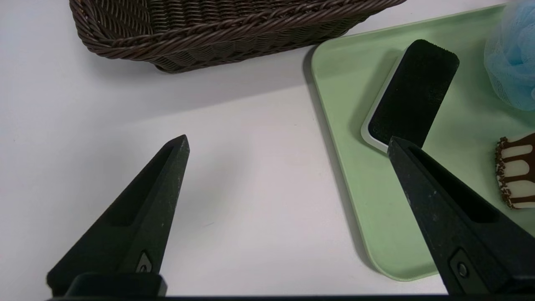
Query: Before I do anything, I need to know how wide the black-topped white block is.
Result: 6.0 centimeters
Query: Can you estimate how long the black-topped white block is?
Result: 13.1 centimeters
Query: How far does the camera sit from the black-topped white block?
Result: 27.7 centimeters
